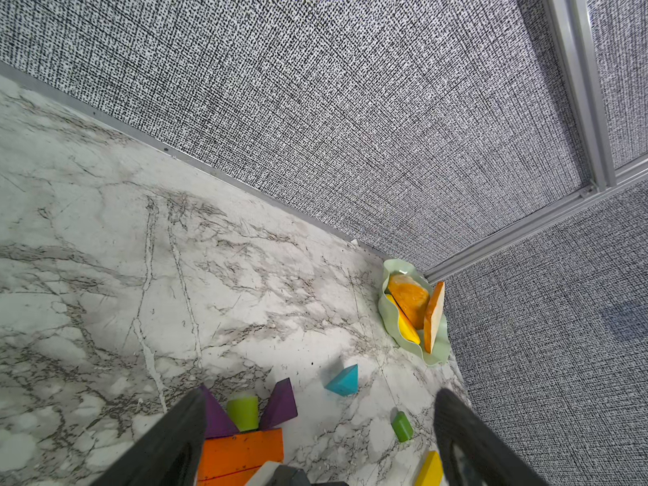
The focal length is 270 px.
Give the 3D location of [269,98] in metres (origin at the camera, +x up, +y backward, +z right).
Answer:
(0.201, -0.405, -0.081)

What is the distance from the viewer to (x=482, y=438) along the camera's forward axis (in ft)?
0.230

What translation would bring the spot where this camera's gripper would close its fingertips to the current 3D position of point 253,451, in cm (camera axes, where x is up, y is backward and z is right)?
(-14.3, -17.1, -6.8)

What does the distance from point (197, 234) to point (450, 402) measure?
35.0cm

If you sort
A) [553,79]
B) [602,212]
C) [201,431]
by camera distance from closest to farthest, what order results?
[201,431] → [553,79] → [602,212]

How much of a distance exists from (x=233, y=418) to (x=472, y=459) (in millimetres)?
271

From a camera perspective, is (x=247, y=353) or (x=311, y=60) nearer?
(x=247, y=353)

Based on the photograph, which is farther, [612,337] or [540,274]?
[540,274]

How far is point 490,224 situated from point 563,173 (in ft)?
0.574

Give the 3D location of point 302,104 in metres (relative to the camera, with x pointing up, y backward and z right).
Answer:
(0.199, -0.421, -0.034)

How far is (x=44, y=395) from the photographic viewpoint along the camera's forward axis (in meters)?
0.199

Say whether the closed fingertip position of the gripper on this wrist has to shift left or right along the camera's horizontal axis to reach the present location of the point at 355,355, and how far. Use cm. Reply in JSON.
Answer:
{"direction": "right", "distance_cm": 5.7}

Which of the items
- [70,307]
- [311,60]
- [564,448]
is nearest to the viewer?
[70,307]

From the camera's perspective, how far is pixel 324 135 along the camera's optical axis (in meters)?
0.468

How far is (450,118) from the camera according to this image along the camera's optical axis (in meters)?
0.482

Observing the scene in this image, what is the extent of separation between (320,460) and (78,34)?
55.1 cm

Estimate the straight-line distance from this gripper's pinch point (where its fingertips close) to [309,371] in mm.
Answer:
312

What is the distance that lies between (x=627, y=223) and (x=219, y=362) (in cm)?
85.0

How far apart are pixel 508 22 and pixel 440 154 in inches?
7.86

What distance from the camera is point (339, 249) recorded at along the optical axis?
586 millimetres

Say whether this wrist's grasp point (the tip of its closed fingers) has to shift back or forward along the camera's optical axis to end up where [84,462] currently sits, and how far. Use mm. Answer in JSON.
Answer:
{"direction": "forward", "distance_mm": 103}

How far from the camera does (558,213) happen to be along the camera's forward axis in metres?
0.685

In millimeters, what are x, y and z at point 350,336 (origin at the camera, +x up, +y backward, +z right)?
(-154, -478, 47)

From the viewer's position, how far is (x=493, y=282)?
0.759m

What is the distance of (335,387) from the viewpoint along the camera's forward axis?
384 millimetres

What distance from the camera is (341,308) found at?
1.630ft
